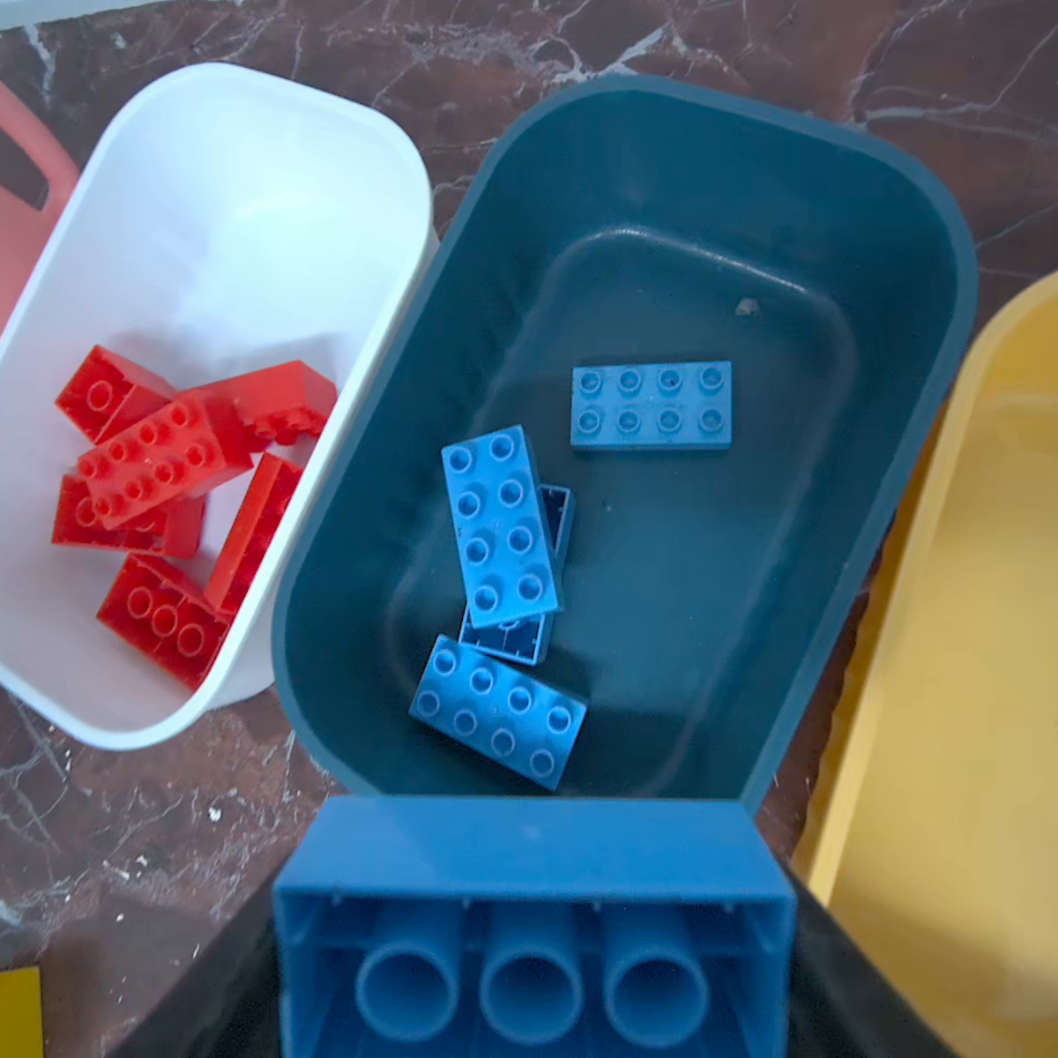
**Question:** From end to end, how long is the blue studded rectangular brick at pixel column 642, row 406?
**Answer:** 6.3 centimeters.

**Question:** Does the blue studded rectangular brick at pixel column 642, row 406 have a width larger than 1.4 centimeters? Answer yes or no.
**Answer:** Yes.

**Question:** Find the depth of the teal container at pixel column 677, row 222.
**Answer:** 24.7 centimeters.

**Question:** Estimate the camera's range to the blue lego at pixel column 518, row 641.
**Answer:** 22.8 centimeters.

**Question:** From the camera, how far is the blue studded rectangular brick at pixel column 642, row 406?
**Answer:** 24.1 centimeters.

